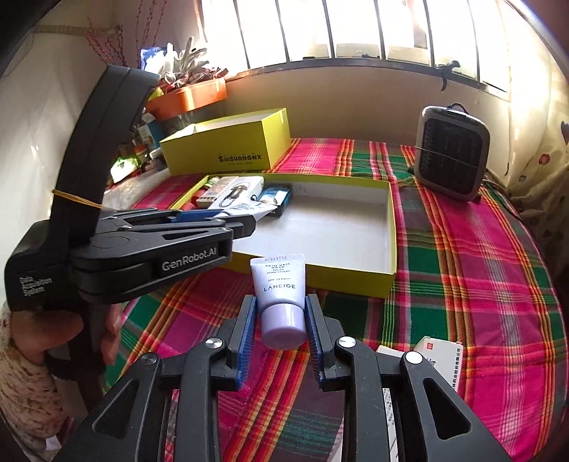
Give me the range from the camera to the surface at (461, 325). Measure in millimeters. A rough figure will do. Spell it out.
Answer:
one hundred thirty-four millimetres
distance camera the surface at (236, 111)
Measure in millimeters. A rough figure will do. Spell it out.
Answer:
six hundred thirty-six millimetres
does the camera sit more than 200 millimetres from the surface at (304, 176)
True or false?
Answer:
true
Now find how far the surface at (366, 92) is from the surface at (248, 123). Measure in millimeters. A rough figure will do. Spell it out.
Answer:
three hundred sixty-five millimetres
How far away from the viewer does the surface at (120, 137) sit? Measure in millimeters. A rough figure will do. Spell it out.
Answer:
sixty-two millimetres
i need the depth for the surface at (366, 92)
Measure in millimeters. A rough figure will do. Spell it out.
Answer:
four hundred fifty-five millimetres
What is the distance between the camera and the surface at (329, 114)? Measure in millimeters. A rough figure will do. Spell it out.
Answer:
five hundred forty-one millimetres
